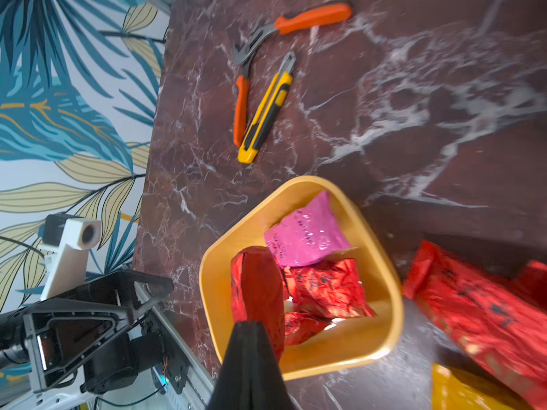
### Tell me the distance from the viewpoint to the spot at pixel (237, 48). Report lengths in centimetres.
38.9 centimetres.

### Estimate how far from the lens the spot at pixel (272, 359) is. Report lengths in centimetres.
7.4 centimetres.

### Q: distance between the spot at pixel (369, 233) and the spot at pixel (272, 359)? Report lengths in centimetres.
16.6 centimetres.

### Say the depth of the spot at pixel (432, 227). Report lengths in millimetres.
234 millimetres.

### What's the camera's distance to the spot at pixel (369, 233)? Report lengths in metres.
0.216 metres.

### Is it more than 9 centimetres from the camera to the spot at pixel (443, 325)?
Yes.

